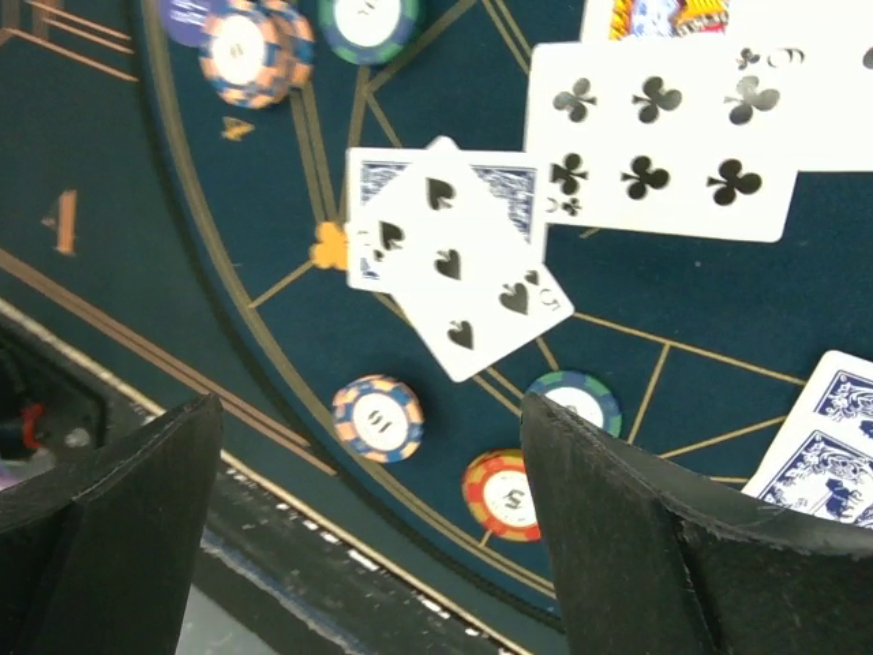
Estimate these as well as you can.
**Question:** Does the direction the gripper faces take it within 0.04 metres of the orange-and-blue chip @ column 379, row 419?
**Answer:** no

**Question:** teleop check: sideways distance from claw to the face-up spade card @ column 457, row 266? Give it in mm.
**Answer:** 38 to the right

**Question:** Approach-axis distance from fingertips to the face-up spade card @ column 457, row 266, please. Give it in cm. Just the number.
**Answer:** 11.2

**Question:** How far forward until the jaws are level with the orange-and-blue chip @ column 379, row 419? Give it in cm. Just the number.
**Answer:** 7.5

